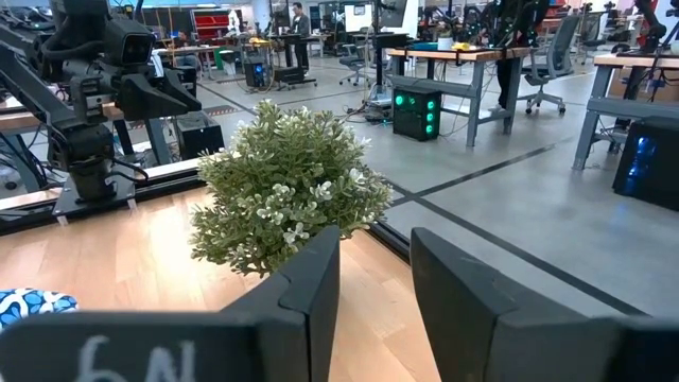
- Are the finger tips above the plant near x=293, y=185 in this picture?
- No.
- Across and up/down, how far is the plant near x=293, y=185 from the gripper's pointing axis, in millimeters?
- To line the gripper up with the plant near x=293, y=185 in its own frame, it should move 49 mm left and 41 mm down.
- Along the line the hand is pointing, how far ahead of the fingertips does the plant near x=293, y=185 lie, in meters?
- The axial distance from the jaws to the plant near x=293, y=185 is 0.175 m.
